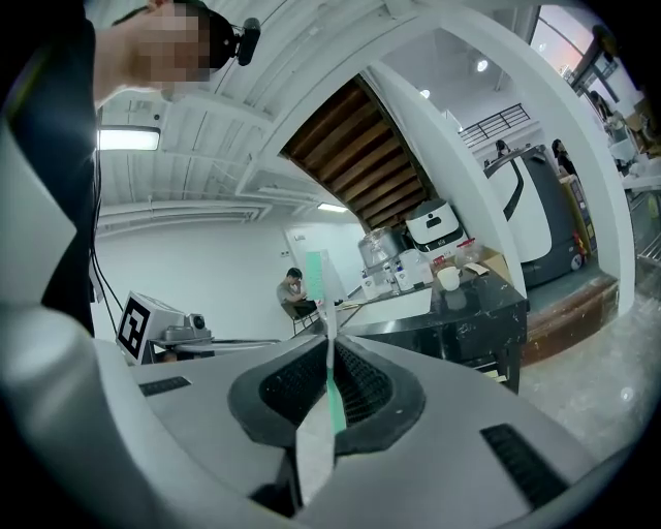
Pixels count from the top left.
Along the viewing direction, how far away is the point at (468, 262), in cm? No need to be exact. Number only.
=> 107
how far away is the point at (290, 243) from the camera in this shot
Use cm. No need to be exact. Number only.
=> 313
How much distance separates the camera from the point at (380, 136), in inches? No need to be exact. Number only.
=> 63
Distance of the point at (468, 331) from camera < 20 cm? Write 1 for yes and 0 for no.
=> 0
